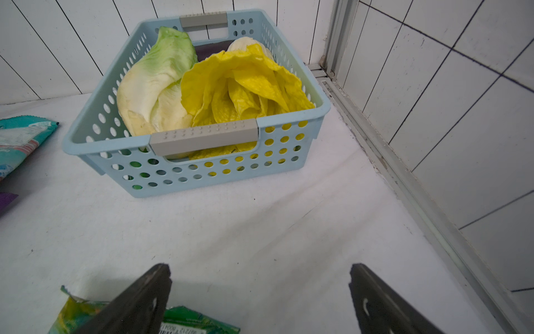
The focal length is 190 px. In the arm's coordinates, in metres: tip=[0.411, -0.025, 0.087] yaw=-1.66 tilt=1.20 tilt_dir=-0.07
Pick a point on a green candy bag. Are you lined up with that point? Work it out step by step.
Green candy bag: at (202, 321)
Spot straight below the gripper: (262, 300)
Offset right in the image ≈ -0.043 m
Offset up in the image ≈ -0.014 m
Image right, in the arm's axes = (cos(yaw), sin(yaw)) = (cos(-1.66), sin(-1.66)) = (-0.089, -0.996)
Image up, in the arm's axes = (-sin(yaw), cos(yaw)) = (0.996, -0.089)
Move = offset right * image right + offset up * image up = -0.043 * (-0.089, -0.996) + (-0.014) * (0.996, -0.089) = (-0.010, 0.044) m
Target = tip + move = (0.411, -0.025) + (-0.010, 0.044) = (0.401, 0.019) m
Length of the move = sqrt((-0.010)^2 + 0.044^2) = 0.045 m
Lined up (within 0.02 m)? 0.045 >= 0.02, so no
